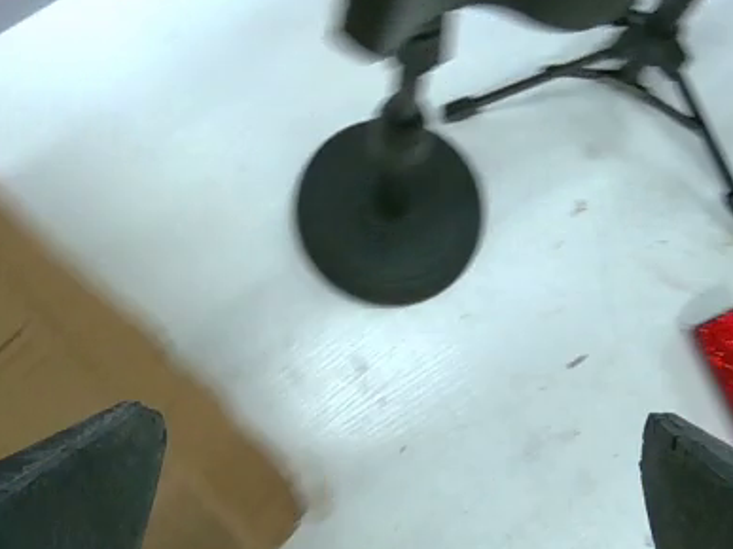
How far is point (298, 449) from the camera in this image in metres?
0.46

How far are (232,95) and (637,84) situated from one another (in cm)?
24.2

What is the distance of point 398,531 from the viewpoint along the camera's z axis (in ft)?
1.47

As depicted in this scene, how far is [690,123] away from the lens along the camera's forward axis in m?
0.47

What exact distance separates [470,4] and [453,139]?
0.27 meters

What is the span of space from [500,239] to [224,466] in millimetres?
240

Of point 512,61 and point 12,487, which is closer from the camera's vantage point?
point 12,487

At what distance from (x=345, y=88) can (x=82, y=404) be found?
23.7 centimetres

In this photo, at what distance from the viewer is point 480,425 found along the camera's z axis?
1.515 feet

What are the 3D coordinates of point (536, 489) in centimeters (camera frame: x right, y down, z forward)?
(9.7, 12.2, 45.4)

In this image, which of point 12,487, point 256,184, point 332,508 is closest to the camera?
point 12,487

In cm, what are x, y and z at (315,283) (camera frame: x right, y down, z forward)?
(-2.9, 0.6, 47.7)

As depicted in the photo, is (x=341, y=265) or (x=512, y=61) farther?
(x=512, y=61)

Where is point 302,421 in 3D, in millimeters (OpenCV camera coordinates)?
(-36, 83, 461)

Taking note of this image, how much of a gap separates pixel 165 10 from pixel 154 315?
184 mm

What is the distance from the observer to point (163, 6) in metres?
0.51

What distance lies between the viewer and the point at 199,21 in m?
0.51

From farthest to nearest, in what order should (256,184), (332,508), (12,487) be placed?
(256,184), (332,508), (12,487)

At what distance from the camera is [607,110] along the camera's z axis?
0.50 metres

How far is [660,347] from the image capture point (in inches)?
18.58

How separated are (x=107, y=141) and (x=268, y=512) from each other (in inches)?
10.70

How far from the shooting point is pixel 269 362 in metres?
0.47

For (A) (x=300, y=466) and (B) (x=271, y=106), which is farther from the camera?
(B) (x=271, y=106)
